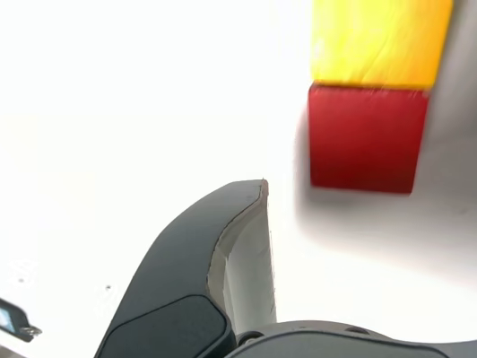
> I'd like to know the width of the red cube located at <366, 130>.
~3.8cm
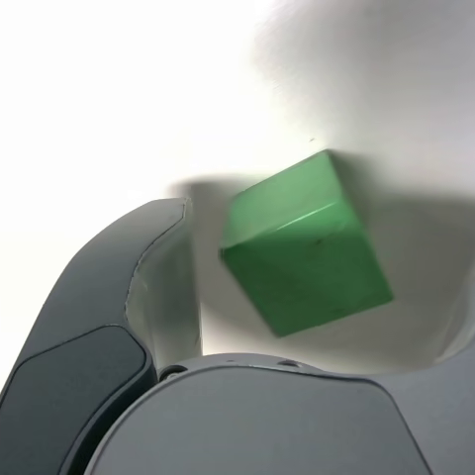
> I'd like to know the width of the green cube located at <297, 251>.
~3.8cm
